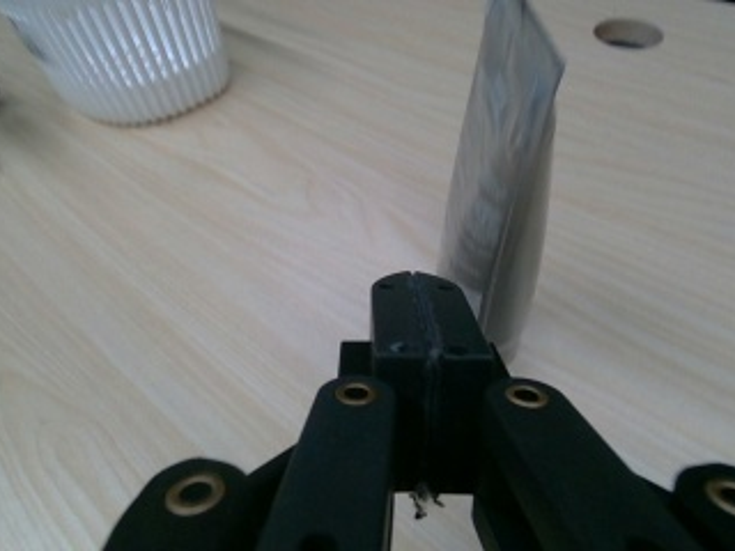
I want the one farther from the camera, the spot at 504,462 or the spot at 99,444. spot at 99,444
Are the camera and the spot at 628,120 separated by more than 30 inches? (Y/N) N
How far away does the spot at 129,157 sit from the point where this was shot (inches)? 13.0
